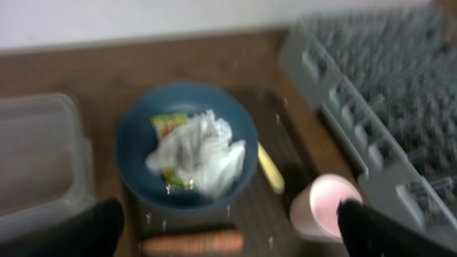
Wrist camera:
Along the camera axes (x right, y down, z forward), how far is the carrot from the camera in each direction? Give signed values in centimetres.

(-0.7, 14.3, 29.4)

